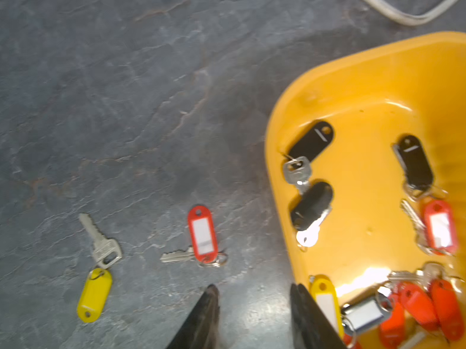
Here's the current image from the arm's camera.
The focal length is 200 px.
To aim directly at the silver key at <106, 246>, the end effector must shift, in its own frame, down.
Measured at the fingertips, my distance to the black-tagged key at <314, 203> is 10.4 cm.
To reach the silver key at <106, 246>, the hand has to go left.
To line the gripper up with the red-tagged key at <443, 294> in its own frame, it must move 8.0 cm down.
